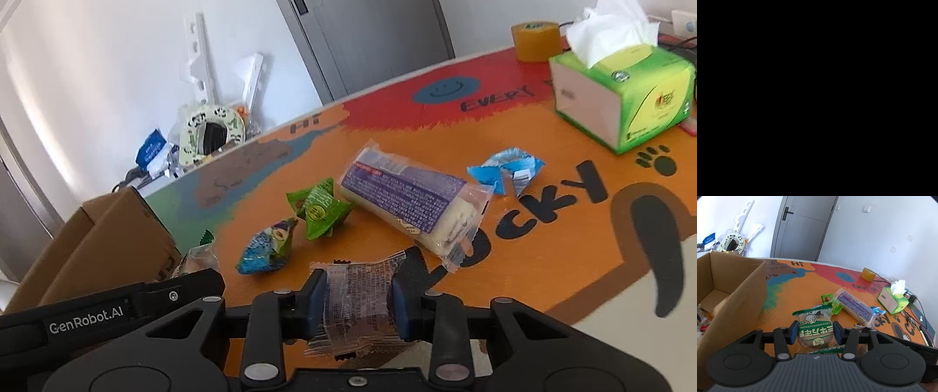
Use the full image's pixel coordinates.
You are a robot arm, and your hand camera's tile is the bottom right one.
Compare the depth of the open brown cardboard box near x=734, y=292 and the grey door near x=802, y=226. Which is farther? The grey door.
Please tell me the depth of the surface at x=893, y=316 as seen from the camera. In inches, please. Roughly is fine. 13 inches.
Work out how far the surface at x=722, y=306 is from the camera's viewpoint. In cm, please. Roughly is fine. 7 centimetres.
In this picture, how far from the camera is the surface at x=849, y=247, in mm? 1221 millimetres.
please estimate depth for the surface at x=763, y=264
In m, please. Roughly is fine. 0.16 metres.
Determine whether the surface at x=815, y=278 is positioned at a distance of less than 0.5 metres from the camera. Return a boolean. True
